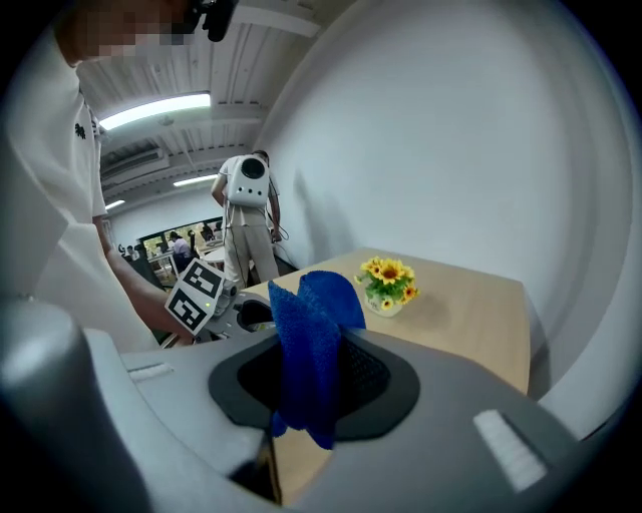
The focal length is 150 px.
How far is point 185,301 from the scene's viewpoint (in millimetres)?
159

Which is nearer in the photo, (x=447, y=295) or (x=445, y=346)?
(x=445, y=346)

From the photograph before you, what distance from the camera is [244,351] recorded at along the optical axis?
6.2 cm

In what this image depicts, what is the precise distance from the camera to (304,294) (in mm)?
103

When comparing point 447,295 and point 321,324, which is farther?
point 447,295

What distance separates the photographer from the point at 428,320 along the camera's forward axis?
0.374 m

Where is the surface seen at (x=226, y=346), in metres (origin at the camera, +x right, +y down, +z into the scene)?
(-0.048, 0.048, 0.062)

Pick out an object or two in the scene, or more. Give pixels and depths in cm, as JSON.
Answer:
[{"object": "cloth", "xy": [306, 352], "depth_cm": 7.7}]

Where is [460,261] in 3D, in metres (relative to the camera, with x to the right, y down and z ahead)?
(0.650, 0.043, 0.557)

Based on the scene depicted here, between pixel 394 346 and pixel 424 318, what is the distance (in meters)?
0.446

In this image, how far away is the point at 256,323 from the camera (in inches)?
10.14

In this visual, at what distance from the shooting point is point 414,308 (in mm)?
427

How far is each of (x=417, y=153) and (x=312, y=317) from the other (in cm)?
87.4

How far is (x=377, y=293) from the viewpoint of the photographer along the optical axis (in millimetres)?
393

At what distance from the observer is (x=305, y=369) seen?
76 mm

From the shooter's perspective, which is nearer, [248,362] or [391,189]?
[248,362]

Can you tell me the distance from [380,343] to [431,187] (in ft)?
2.628
